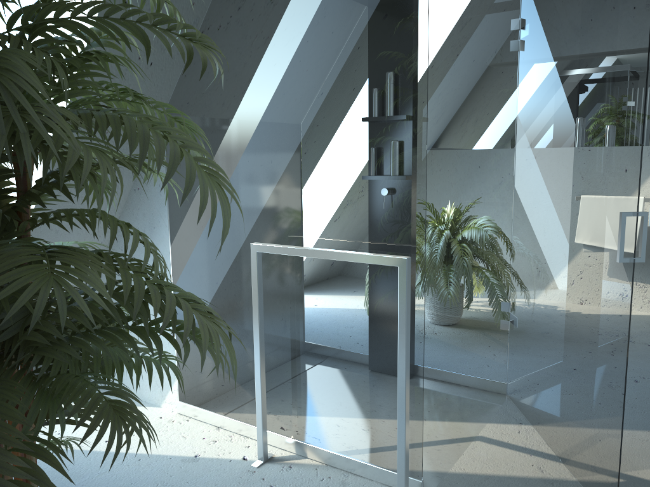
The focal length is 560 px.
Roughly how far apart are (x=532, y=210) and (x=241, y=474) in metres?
1.60

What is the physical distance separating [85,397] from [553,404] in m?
1.90

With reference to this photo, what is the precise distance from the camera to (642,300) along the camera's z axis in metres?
4.20

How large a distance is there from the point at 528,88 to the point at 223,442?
1.99 m

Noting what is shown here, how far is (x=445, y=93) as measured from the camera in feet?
9.02

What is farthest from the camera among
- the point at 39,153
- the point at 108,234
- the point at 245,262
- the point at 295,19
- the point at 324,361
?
the point at 108,234

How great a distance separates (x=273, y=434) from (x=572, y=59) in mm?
1832

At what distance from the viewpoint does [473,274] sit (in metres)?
2.79

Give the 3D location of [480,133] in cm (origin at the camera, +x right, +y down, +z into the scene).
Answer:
(74, -52, 268)

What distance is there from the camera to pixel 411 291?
187 centimetres

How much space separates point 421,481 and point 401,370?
0.46m

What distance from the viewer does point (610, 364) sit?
179cm

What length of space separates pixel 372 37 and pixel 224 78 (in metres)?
0.66

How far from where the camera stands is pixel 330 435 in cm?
214

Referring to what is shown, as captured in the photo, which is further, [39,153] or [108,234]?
[108,234]

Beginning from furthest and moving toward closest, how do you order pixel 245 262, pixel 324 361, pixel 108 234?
pixel 108 234
pixel 245 262
pixel 324 361

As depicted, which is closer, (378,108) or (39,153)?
(39,153)

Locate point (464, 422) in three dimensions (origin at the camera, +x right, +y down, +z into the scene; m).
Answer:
(0.62, 0.79, 2.50)

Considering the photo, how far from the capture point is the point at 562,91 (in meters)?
2.10

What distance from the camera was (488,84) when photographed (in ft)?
8.62

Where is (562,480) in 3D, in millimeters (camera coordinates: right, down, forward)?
(860, 860, 2037)

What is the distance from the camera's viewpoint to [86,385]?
3.03 feet

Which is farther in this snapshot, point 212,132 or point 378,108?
point 212,132
